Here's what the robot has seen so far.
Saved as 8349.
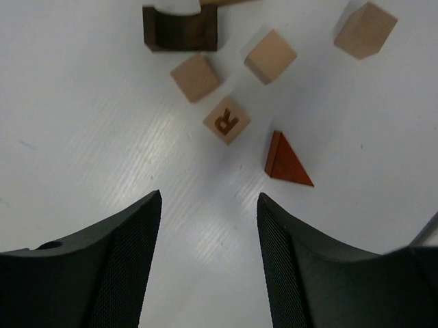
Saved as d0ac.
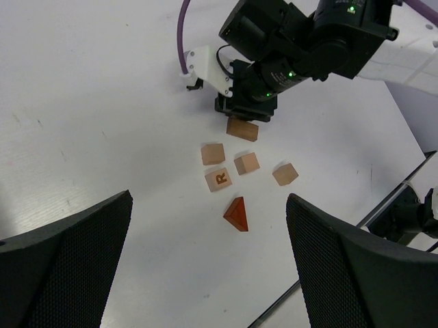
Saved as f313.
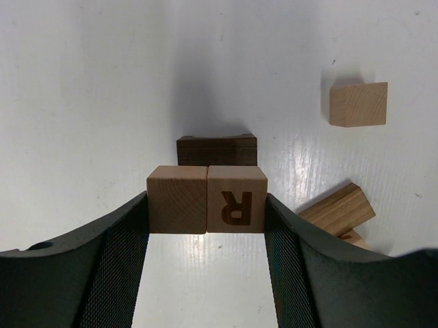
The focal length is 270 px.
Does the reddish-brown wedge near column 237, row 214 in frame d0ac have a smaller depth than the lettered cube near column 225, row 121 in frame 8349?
no

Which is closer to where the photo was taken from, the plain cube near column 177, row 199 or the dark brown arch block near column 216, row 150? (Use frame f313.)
the plain cube

